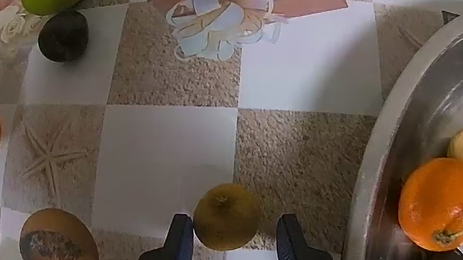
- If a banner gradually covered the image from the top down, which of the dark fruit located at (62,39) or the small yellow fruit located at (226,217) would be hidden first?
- The dark fruit
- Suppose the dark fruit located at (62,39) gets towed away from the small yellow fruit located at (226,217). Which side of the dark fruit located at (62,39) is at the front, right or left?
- Left
